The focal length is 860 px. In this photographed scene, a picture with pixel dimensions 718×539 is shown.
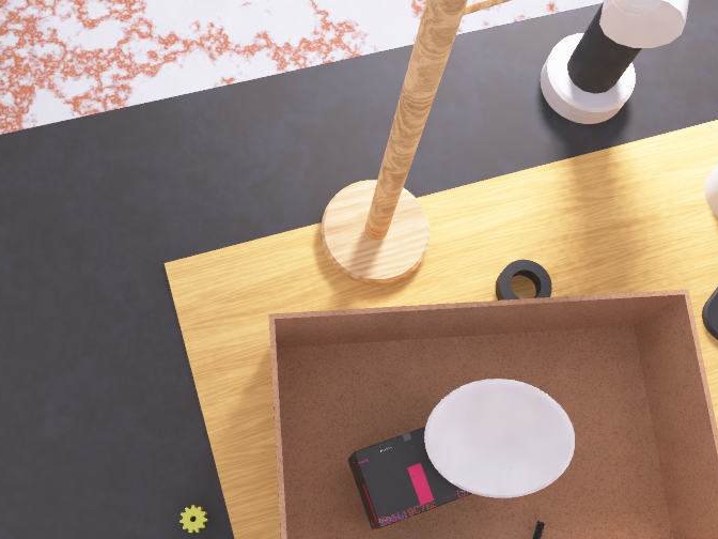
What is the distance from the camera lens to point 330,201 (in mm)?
891

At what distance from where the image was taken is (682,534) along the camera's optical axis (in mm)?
807

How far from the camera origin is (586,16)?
100.5 centimetres

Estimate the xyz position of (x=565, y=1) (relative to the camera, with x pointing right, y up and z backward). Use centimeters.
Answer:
(49.6, 64.3, -205.7)

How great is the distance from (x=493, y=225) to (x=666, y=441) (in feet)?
0.904

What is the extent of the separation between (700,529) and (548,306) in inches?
9.52

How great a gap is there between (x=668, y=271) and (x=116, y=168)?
594 mm

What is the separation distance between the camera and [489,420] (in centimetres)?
74.0

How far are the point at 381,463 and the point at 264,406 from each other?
0.470 feet

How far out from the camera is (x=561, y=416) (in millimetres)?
705

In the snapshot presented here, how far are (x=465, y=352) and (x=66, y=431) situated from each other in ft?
1.296

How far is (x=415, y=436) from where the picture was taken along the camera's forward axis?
0.761 m

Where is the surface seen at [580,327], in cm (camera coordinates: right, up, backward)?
(22.7, -6.0, -87.7)

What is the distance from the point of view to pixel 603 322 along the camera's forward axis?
2.826 feet

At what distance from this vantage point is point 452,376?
85.5 centimetres

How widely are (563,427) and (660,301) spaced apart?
0.557ft

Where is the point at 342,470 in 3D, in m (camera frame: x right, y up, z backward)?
(-0.016, -0.192, -0.818)

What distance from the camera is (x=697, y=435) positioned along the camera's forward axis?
0.768 meters
